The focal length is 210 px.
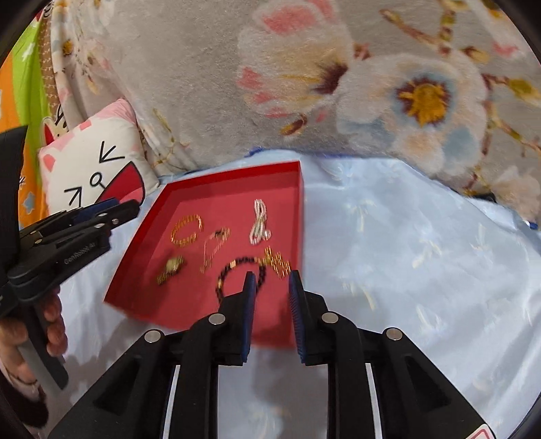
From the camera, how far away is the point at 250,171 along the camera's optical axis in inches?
12.58

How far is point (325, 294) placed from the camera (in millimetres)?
208

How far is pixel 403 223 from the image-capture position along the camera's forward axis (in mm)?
215

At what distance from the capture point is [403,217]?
0.716 ft

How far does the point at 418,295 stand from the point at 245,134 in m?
0.358

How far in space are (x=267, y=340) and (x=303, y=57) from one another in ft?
1.057

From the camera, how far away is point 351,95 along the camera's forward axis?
0.221 metres

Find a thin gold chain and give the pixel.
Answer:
[212,246]

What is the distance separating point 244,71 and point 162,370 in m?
0.329

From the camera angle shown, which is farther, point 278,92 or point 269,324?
point 278,92

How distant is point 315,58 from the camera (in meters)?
0.198

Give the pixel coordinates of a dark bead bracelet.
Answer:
(236,270)

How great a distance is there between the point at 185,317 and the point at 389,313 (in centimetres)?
22.7

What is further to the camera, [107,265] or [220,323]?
[107,265]

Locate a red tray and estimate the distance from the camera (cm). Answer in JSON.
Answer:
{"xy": [157, 215], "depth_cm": 32.4}

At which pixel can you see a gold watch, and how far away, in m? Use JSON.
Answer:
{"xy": [172, 267], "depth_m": 0.258}

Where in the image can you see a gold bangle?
(186, 230)

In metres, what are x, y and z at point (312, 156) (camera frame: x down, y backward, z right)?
(-0.096, -0.309, 0.064)

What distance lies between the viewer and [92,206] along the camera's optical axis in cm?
15.9

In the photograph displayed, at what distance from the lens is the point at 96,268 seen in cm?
31.7

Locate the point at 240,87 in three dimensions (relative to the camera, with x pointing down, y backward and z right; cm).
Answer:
(-20.2, -27.6, -4.5)

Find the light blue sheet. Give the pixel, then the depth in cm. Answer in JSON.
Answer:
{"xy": [424, 263], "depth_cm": 18.3}

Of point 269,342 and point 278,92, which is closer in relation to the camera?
point 269,342
